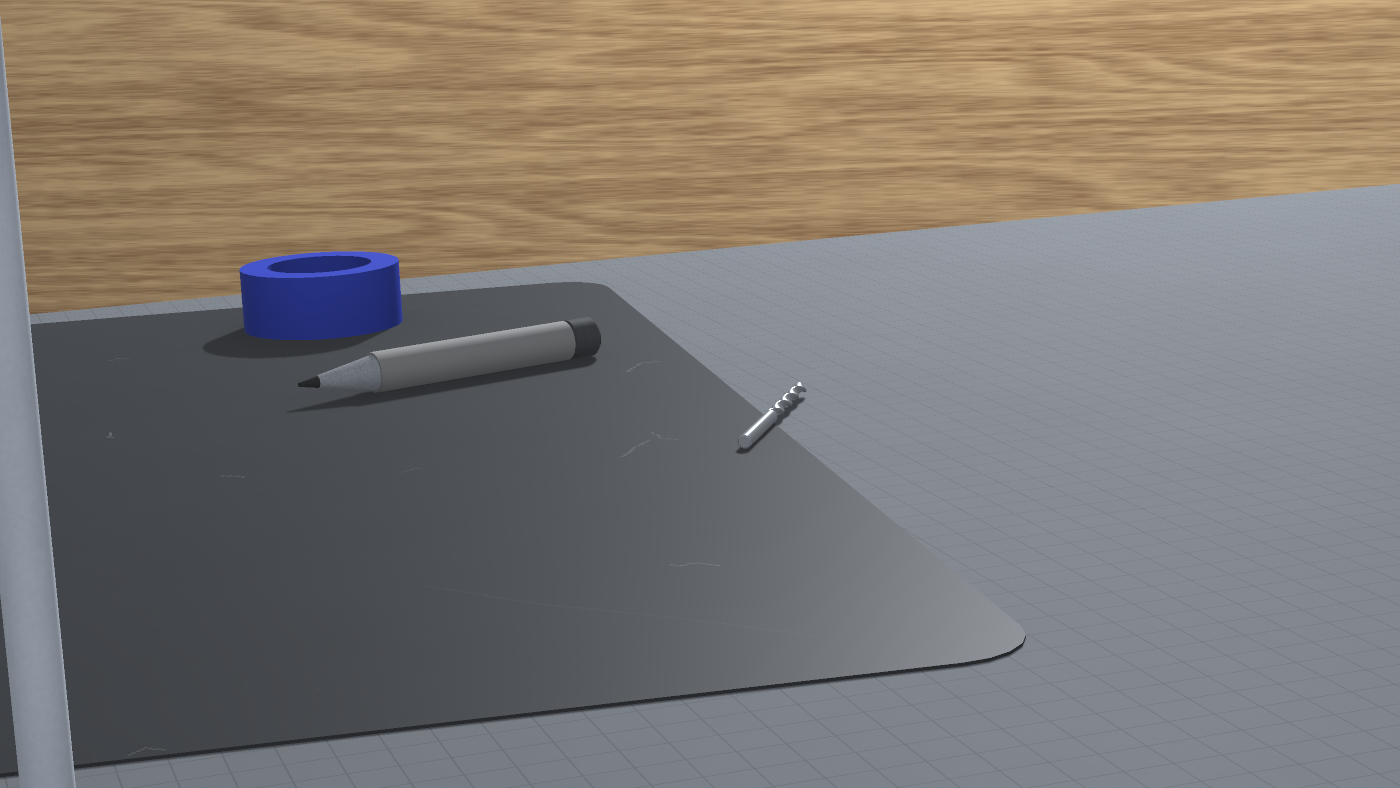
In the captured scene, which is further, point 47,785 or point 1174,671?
point 1174,671

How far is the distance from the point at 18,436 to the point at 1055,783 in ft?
0.564

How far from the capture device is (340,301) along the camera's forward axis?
0.780 meters

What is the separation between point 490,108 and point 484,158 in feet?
0.254

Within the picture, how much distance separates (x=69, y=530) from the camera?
57.2cm

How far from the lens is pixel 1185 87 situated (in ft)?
12.448

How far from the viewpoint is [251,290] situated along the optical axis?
30.97 inches

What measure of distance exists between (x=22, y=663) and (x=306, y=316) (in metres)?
0.468

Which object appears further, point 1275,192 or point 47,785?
point 1275,192

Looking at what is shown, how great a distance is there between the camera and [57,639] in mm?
318

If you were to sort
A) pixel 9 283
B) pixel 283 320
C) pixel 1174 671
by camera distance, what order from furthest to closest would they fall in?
pixel 283 320, pixel 1174 671, pixel 9 283

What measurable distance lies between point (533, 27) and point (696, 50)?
25.0 centimetres

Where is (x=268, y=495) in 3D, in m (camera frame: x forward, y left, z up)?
(0.596, 0.099, -0.023)

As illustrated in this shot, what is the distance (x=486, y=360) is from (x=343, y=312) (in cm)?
8.4

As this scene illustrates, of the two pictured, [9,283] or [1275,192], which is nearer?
[9,283]

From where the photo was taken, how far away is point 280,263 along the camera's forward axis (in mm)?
809

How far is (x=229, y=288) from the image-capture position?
13.337ft

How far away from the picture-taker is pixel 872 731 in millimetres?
426

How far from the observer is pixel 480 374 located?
0.718 m

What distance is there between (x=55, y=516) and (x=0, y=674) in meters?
0.116

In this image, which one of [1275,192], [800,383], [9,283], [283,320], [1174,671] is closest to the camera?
[9,283]

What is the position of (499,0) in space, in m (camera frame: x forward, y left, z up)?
(3.907, 0.302, 0.593)

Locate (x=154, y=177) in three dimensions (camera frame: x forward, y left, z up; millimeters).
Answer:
(4043, 850, 337)
